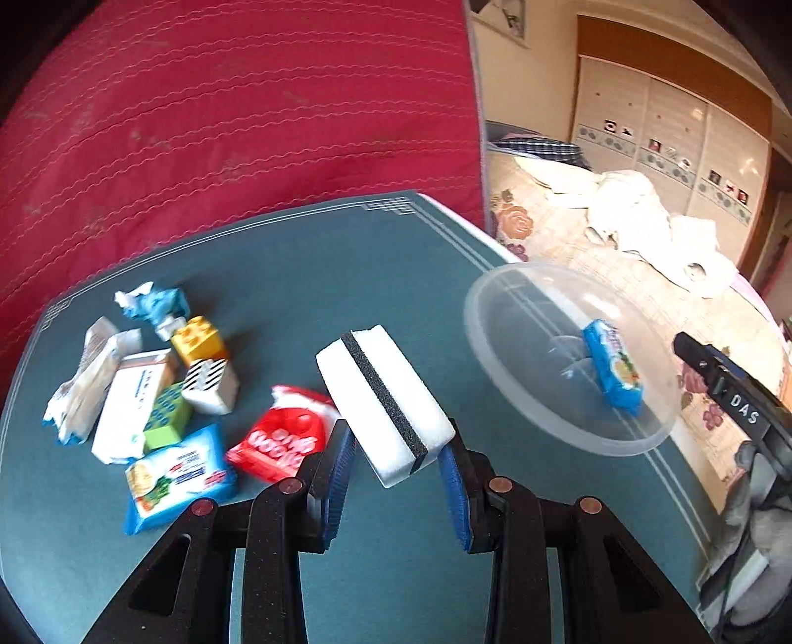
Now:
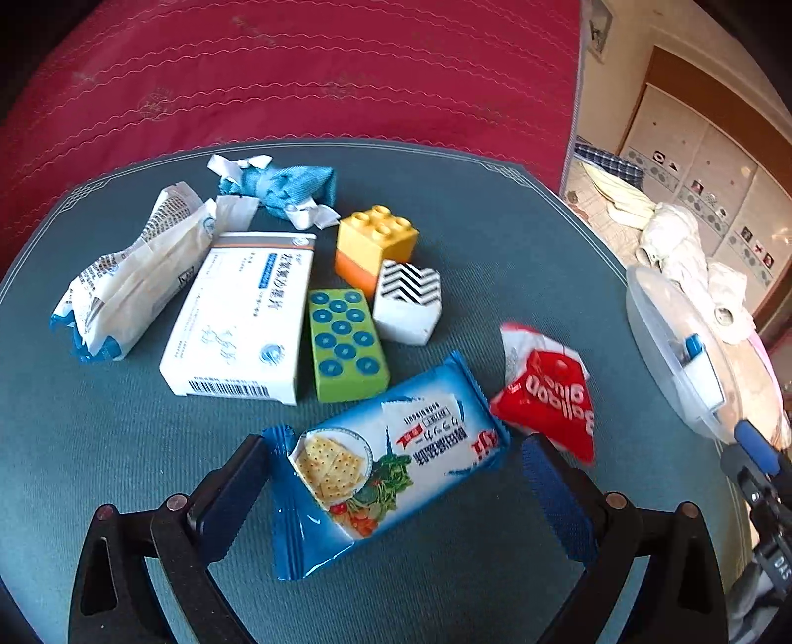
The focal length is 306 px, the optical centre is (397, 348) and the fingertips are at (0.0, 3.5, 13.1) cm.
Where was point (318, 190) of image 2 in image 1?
[172, 308]
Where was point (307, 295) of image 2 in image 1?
[156, 398]
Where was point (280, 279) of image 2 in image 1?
[143, 390]
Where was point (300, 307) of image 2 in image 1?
[150, 407]
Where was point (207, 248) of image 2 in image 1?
[116, 369]
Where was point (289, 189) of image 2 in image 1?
[152, 315]
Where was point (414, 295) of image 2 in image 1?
[200, 385]
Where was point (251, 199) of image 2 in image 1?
[133, 331]
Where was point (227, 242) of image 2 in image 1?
[125, 364]
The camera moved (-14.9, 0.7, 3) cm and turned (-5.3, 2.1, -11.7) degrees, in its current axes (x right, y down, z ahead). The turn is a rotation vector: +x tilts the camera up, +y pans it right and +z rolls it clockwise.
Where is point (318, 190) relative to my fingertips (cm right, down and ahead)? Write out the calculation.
Same point in image 1: (172, 308)
Lens distortion: too large to triangulate
Estimated depth ≈ 17.8 cm
Right of the camera ≈ -5.3 cm
Down from the camera ≈ -10.5 cm
Offset = (right, down, depth) - fingertips = (-5.3, -10.5, 17.8) - (0.0, 3.5, 13.1) = (-5.3, -14.0, 4.7) cm
Between the fingers? no
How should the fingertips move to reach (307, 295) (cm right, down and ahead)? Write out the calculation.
Same point in image 1: (156, 398)
Lens distortion: too large to triangulate
Estimated depth ≈ 14.6 cm
Right of the camera ≈ -4.5 cm
Down from the camera ≈ -2.7 cm
Offset = (right, down, depth) - fingertips = (-4.5, -2.7, 14.6) - (0.0, 3.5, 13.1) = (-4.5, -6.2, 1.5) cm
Between the fingers? no
